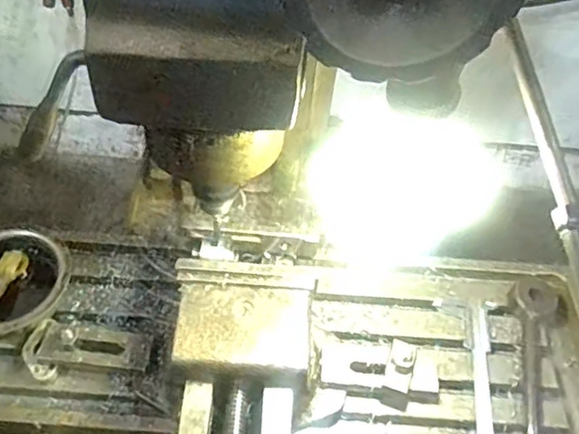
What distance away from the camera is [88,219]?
193.1 centimetres

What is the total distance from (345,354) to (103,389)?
10.18 inches

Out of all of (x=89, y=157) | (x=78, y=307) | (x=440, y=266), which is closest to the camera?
(x=78, y=307)

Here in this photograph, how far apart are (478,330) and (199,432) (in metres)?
0.34

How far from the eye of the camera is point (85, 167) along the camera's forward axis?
1.96 m

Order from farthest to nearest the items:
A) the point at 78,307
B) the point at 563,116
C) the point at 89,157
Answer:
the point at 89,157 > the point at 563,116 > the point at 78,307

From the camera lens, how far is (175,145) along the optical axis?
40.1 centimetres

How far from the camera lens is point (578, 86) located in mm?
1655

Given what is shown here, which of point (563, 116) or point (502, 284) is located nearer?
point (502, 284)

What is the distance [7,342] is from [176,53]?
45.9 cm

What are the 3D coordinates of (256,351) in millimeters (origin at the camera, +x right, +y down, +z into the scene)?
(-29, 118, 520)

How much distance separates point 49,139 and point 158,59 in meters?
1.77

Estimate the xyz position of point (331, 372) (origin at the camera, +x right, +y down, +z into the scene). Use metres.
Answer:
(0.043, 0.158, 0.610)

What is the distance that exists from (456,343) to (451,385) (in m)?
0.05

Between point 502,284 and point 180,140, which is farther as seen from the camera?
point 502,284

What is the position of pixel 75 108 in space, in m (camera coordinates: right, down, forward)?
(-0.709, -0.360, 1.937)

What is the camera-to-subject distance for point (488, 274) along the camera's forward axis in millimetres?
723

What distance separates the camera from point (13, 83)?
1.85 m

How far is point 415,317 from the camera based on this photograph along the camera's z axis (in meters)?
0.69

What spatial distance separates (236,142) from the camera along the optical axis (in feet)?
1.32

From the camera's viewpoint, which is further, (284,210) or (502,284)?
(502,284)

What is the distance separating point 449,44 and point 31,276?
55.0 centimetres

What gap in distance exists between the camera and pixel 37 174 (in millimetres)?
1928
